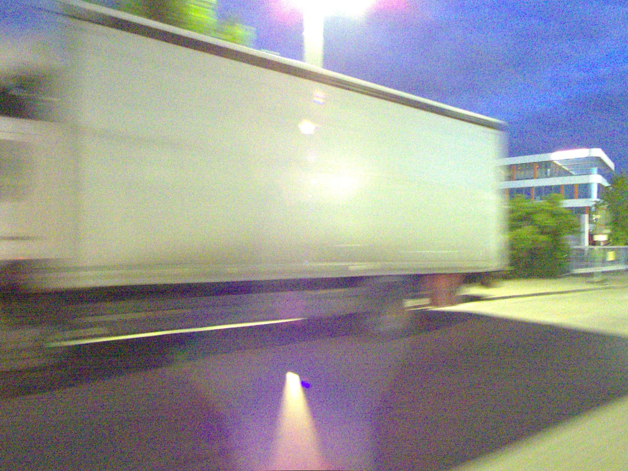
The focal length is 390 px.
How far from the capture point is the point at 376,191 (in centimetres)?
599

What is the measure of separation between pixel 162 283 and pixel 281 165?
207cm

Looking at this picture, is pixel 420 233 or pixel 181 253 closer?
pixel 181 253

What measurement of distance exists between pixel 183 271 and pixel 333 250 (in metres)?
2.12

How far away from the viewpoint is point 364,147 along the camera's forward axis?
591 centimetres

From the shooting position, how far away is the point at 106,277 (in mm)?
4004

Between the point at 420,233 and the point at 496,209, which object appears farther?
the point at 496,209

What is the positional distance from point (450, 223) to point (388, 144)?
1.81 metres

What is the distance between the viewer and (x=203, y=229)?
4591mm

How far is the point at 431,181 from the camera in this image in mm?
6582

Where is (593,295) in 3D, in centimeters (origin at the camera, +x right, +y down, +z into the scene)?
(900, 187, 1252)

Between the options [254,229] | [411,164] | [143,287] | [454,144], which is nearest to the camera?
[143,287]

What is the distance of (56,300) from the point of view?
450 cm

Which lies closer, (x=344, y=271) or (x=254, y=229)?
(x=254, y=229)

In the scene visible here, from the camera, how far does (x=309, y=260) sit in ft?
17.4

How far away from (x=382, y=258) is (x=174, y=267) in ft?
10.2

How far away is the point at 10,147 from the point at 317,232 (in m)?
3.53

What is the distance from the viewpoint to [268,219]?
16.5 feet

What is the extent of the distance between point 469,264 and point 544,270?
506 inches

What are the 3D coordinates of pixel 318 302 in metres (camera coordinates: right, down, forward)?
(0.07, 0.92, 5.53)

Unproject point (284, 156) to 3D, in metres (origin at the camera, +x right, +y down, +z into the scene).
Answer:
(-0.40, -1.01, 5.14)

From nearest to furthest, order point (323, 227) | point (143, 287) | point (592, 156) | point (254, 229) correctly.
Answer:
point (143, 287), point (254, 229), point (323, 227), point (592, 156)

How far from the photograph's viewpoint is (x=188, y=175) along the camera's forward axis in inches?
177
